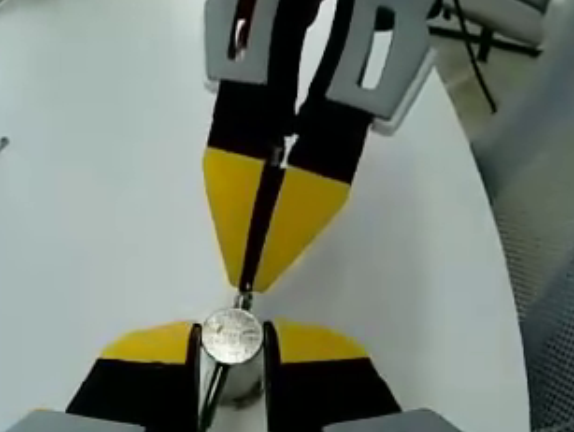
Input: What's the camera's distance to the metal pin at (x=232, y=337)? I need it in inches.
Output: ~4.8 inches
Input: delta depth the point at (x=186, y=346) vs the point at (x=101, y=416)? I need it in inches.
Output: ~1.3 inches
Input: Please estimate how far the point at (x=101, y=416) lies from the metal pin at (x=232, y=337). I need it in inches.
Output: ~2.3 inches
